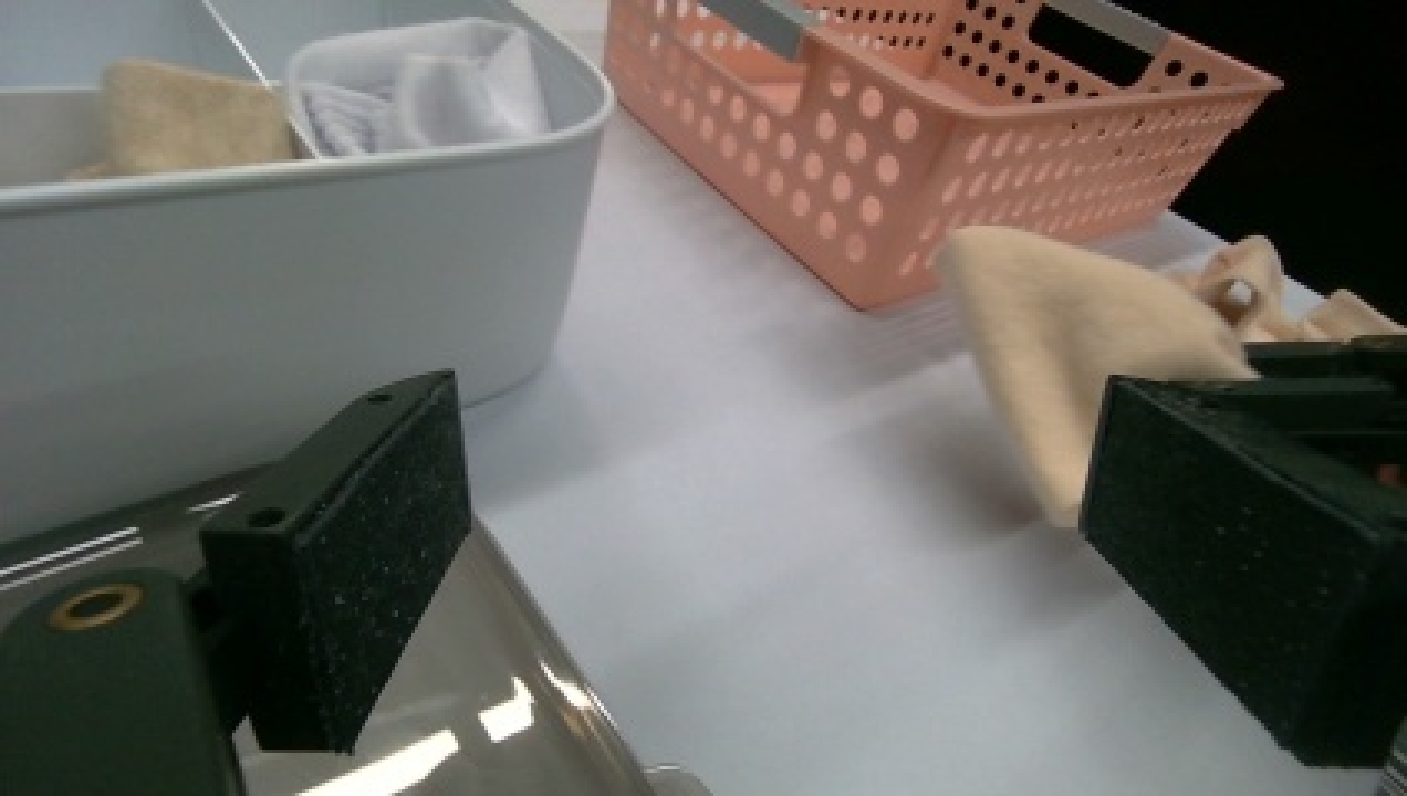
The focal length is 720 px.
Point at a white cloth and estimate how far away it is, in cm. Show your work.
Position in the image: (416, 87)
Edge pixels: (292, 103), (535, 72)
Size in the image = √((535 - 292)² + (103 - 72)²) = 245 px
Actual size ≈ 5.8 cm
Distance = focal length · actual size / size in the image = 720 · 5.8 / 245 = 17.0 cm
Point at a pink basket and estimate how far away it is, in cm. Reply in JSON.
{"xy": [917, 127], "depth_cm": 22.4}
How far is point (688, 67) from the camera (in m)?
0.30
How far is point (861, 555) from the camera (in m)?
0.19
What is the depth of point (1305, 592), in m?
0.07
